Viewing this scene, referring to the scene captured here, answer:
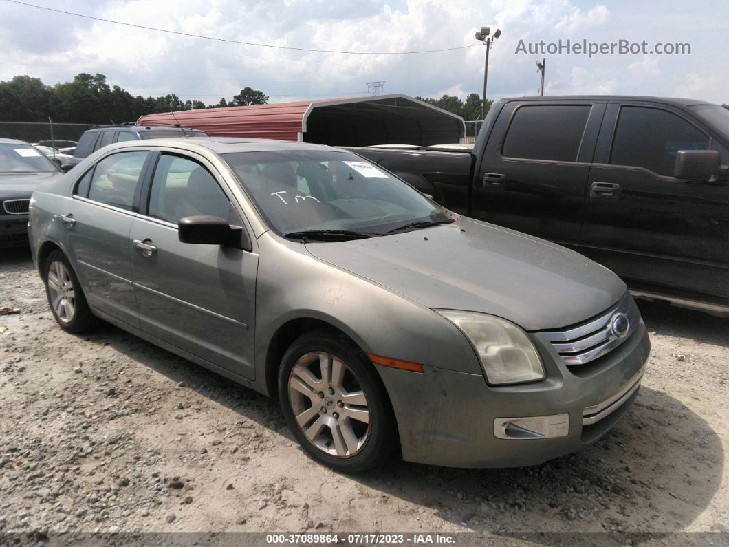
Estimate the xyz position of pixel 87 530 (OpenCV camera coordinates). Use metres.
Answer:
(-1.18, 1.09, 2.33)

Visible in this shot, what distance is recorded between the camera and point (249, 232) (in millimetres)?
2936

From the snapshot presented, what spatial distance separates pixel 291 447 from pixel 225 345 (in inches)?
26.4

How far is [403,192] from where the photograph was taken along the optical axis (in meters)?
3.87

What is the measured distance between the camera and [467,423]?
2270 millimetres

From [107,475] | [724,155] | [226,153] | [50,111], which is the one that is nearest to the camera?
[107,475]

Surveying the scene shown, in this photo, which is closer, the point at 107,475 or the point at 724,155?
the point at 107,475

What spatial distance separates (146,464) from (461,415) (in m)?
1.63

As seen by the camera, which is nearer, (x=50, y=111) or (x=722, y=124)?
(x=722, y=124)

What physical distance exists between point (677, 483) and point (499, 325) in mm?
1263

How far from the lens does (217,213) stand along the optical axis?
3.15 meters

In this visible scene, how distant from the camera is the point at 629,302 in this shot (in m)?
2.98

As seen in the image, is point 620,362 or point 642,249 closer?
point 620,362

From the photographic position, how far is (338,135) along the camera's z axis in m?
20.6

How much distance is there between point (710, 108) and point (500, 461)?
403 centimetres

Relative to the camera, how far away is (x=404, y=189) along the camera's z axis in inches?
155

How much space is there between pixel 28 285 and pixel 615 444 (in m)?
5.97

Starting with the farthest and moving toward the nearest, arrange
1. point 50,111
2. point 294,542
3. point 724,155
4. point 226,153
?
point 50,111
point 724,155
point 226,153
point 294,542

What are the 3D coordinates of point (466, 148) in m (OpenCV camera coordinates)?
(1.16, -1.41, 6.23)

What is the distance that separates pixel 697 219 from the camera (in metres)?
4.25

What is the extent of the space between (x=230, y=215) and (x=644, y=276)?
3407mm

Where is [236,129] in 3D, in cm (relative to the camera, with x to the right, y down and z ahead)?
(-372, -421, 1600)

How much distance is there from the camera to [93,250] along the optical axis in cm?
391
